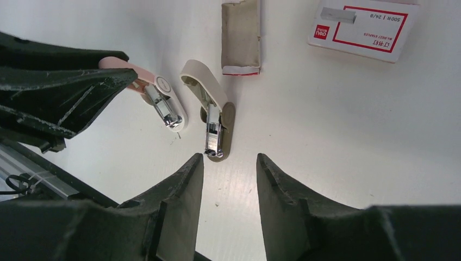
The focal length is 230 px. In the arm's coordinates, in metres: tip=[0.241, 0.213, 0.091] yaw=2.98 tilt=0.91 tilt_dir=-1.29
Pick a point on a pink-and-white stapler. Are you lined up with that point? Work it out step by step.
Pink-and-white stapler: at (163, 100)
Spot straight below the gripper: (274, 140)
Offset right in the picture ≈ -0.118 m
Offset up in the picture ≈ 0.039 m
Picture right, in the arm's axes = (cos(yaw), sin(yaw)) = (cos(2.98), sin(2.98)) = (-0.987, 0.161)
Picture up, in the arm's axes = (-sin(yaw), cos(yaw)) = (-0.161, -0.987)
Move = offset right * picture right + offset up * picture up = -0.118 * (-0.987, 0.161) + 0.039 * (-0.161, -0.987) = (0.110, -0.057) m
Goal = tip + move = (0.241, 0.213) + (0.110, -0.057) = (0.351, 0.156) m
Length of the move = sqrt(0.110^2 + (-0.057)^2) = 0.124 m
Lined up (within 0.02 m)? 0.124 >= 0.02, so no
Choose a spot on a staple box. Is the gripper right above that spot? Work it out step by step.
Staple box: at (359, 24)
Spot straight below the gripper: (274, 140)
Offset right in the picture ≈ 0.069 m
Offset up in the picture ≈ 0.093 m
Picture right, in the arm's axes = (cos(yaw), sin(yaw)) = (cos(2.98), sin(2.98)) = (-0.987, 0.161)
Picture up, in the arm's axes = (-sin(yaw), cos(yaw)) = (-0.161, -0.987)
Move = offset right * picture right + offset up * picture up = 0.069 * (-0.987, 0.161) + 0.093 * (-0.161, -0.987) = (-0.083, -0.081) m
Goal = tip + move = (0.241, 0.213) + (-0.083, -0.081) = (0.158, 0.132) m
Length of the move = sqrt((-0.083)^2 + (-0.081)^2) = 0.116 m
Lined up (within 0.02 m)? 0.116 >= 0.02, so no
